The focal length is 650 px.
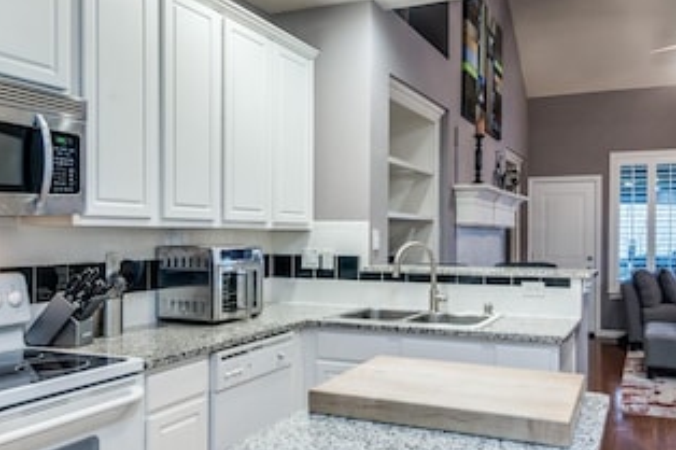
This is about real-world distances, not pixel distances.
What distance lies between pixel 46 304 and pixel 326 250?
162 centimetres

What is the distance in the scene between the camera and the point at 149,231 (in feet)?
9.91

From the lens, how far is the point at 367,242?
3.62 metres

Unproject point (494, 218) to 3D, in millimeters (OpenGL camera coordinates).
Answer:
(1434, 50, -5837)

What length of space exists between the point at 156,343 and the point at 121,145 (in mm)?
744

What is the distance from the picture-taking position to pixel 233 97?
3069 mm

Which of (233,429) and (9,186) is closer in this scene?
(9,186)

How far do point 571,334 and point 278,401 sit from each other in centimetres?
135

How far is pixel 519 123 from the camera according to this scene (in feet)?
26.3

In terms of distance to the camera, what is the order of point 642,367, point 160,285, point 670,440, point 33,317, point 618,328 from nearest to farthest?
point 33,317 → point 160,285 → point 670,440 → point 642,367 → point 618,328

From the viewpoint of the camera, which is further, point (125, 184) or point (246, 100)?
point (246, 100)

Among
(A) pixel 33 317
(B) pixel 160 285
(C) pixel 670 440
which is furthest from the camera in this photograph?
(C) pixel 670 440

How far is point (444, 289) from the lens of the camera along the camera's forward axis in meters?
3.34

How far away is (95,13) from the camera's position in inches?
92.7

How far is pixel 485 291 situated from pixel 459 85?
2586 millimetres

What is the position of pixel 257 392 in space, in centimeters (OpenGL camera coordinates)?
(-33, -71, -270)

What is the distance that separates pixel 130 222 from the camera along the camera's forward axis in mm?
2491

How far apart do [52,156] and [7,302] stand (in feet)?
1.71

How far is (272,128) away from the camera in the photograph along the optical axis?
337 cm

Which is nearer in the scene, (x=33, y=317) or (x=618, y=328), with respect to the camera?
(x=33, y=317)

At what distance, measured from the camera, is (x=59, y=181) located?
7.03ft

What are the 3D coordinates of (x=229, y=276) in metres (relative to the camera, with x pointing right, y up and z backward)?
(-0.47, -0.23, -2.88)

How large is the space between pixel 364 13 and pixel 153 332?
2.12 metres
